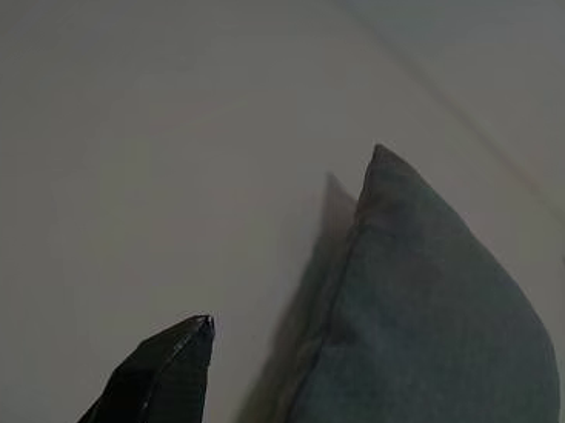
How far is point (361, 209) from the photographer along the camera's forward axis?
48.1 centimetres

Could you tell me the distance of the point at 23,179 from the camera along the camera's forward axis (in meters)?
0.42

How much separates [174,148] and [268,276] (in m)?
0.13

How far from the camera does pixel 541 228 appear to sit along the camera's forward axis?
0.88 metres

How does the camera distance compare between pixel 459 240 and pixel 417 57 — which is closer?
pixel 459 240

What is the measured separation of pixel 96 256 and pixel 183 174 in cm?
11.6

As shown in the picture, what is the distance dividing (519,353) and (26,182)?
362 mm

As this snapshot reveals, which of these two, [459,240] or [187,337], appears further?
[459,240]

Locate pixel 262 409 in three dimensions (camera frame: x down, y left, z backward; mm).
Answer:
(128, 13, -398)

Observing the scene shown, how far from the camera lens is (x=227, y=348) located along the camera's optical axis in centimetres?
41.6

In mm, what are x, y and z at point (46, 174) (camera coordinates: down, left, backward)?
(-24, 156, -436)

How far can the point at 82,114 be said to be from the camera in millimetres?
489

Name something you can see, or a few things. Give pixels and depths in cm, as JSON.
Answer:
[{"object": "pillow", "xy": [424, 416], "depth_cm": 33.3}]

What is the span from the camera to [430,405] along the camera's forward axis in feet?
1.12

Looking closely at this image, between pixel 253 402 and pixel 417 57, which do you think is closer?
pixel 253 402

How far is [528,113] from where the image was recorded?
90.6 centimetres

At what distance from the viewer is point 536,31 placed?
854 millimetres

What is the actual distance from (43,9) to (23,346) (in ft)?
1.02
